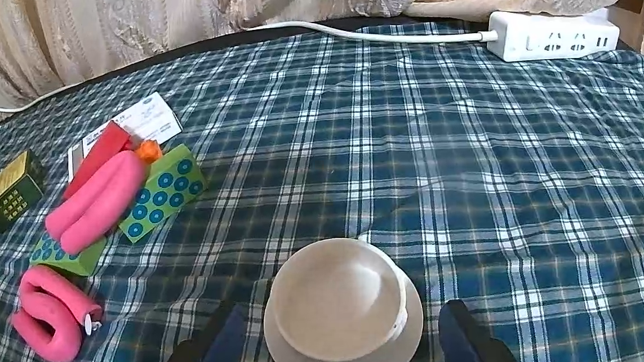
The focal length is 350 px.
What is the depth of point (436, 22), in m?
0.335
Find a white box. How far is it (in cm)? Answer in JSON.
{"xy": [145, 123], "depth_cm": 23.8}
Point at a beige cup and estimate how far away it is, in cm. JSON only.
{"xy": [337, 303], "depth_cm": 11.0}
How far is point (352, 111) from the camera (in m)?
0.240
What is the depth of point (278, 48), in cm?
34.0
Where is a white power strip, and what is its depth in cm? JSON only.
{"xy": [556, 41], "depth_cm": 26.9}
